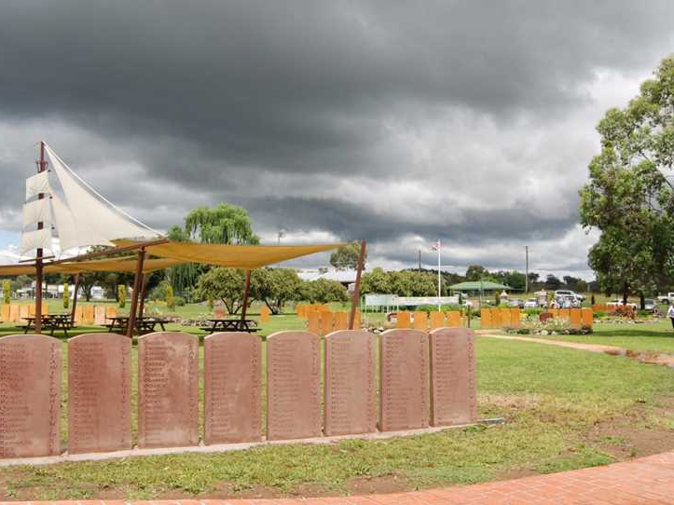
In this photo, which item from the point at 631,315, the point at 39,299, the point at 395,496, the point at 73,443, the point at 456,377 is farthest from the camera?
the point at 631,315

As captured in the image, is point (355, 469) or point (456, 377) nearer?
point (355, 469)

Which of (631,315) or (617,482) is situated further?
(631,315)

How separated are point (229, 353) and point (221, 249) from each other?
894cm

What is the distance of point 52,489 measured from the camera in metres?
4.96

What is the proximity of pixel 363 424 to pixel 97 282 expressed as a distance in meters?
75.2

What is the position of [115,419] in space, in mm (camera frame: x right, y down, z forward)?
(-2100, 1584, 6149)

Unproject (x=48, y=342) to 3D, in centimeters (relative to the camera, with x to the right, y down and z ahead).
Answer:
(-265, 82, 593)

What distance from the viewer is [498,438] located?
697 centimetres

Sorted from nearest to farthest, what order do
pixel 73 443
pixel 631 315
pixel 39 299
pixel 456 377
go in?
pixel 73 443 < pixel 456 377 < pixel 39 299 < pixel 631 315

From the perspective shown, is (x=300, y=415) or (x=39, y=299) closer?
(x=300, y=415)

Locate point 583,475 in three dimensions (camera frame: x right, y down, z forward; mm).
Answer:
(2060, 1871, 5566)

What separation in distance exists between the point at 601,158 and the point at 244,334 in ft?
75.8

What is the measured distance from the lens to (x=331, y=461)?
590cm

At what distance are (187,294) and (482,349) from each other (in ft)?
140

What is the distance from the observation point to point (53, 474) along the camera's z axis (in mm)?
5371

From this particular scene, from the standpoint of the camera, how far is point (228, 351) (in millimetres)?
6489

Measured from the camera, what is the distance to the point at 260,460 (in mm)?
5856

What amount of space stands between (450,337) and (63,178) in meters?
12.7

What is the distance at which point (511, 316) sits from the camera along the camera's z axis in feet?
95.3

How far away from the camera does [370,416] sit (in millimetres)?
7163

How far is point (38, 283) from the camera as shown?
18.0 metres

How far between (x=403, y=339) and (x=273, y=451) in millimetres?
1986
